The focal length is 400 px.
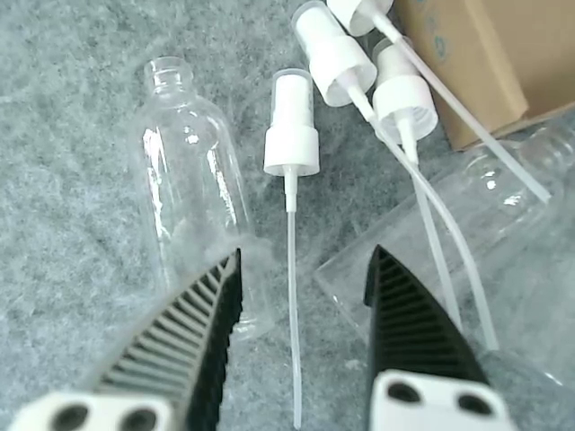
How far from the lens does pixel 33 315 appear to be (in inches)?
6.88

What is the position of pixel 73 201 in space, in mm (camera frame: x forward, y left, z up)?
(174, 92, 8)

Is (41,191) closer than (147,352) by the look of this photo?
No

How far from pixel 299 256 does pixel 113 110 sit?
10.1cm

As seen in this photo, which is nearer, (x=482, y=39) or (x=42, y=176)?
(x=482, y=39)

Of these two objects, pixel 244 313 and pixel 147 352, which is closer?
pixel 147 352

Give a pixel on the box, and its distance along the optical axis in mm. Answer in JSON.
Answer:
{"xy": [484, 53], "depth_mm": 127}

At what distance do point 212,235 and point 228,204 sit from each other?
0.049 feet

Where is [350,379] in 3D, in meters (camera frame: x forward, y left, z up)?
(0.166, -0.026, -0.065)

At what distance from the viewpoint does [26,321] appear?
17.5 cm

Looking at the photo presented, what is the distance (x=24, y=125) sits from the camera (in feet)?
0.581

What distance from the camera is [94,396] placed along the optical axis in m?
0.076

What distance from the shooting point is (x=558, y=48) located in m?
0.170

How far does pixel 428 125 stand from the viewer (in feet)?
0.493

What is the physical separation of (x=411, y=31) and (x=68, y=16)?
0.488ft

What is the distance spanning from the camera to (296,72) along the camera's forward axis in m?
0.171

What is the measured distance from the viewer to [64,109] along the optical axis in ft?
0.579

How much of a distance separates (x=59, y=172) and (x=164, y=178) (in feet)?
0.152

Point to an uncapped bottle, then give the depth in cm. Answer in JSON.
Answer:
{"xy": [193, 197], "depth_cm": 17.2}
